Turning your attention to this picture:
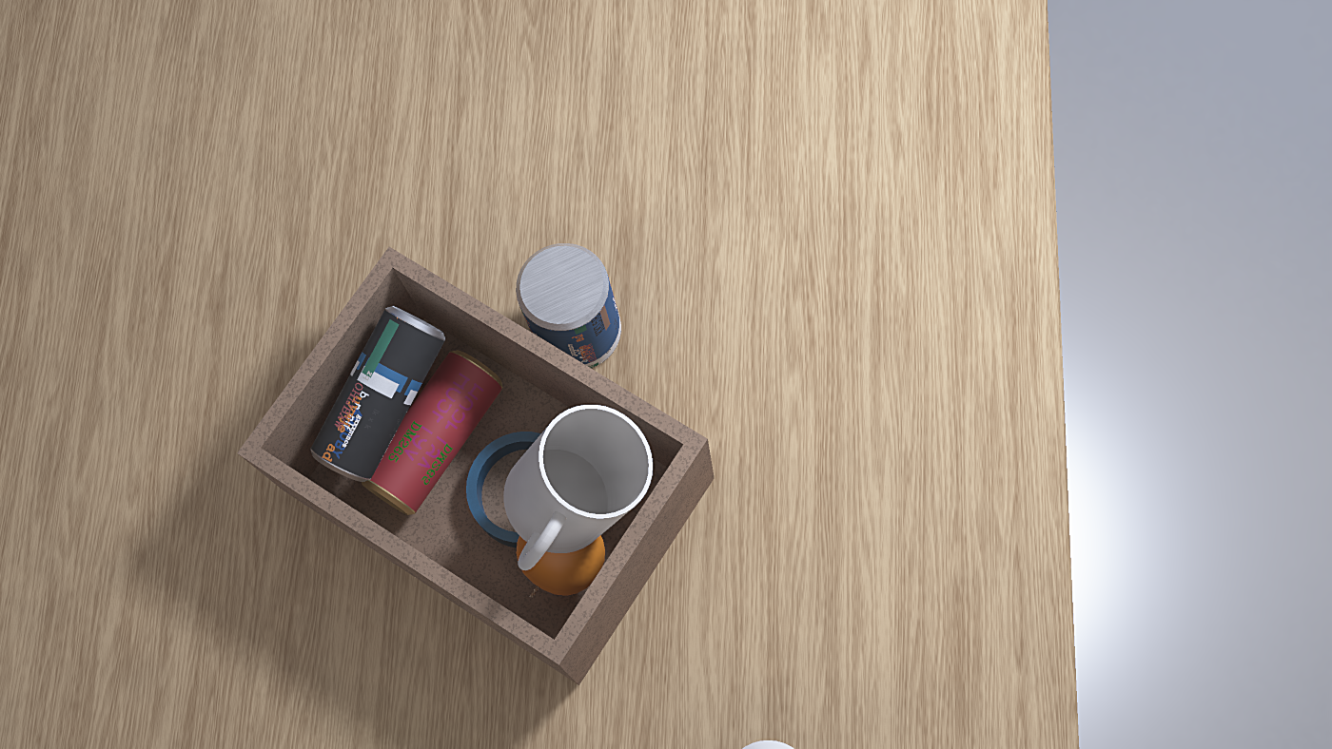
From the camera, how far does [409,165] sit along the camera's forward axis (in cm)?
142.6

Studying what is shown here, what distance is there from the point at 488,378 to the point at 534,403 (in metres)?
0.06

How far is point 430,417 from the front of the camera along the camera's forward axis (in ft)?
4.24

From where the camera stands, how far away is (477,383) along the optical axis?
1303mm

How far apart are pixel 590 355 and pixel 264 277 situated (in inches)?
12.14

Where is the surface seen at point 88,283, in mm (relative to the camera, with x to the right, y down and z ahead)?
(-508, -80, 1412)

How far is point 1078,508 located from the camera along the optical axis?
6.282 ft

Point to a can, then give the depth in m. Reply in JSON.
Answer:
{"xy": [377, 394], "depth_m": 1.244}

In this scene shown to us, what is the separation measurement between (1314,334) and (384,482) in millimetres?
1233

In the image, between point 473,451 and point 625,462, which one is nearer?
point 625,462

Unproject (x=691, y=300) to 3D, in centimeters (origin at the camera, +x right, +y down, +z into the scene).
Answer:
(2.2, -6.3, 136.8)

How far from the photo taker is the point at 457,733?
126.8cm

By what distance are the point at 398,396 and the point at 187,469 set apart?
0.23m

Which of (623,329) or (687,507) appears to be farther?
(623,329)

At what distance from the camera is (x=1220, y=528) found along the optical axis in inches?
74.63

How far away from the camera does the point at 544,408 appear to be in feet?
4.41

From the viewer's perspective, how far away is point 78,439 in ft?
4.49

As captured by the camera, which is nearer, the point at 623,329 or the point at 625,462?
the point at 625,462
